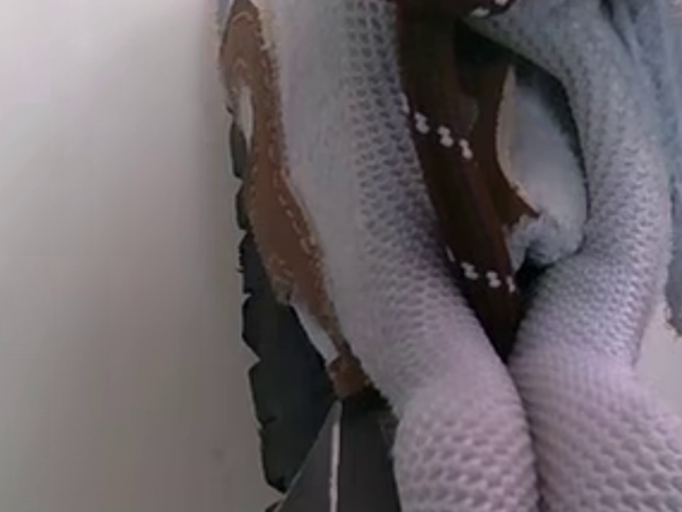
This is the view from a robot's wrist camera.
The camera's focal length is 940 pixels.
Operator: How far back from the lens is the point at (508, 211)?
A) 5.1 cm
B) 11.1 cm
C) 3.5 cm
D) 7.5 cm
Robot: D
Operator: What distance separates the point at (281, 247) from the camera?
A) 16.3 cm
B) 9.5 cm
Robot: B
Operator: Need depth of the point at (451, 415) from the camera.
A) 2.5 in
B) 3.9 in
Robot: A
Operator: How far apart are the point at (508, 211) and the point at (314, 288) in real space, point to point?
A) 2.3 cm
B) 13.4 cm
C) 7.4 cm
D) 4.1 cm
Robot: A
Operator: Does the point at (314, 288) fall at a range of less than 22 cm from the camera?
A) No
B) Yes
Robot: B
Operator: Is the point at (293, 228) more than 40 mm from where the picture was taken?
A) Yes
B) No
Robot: A
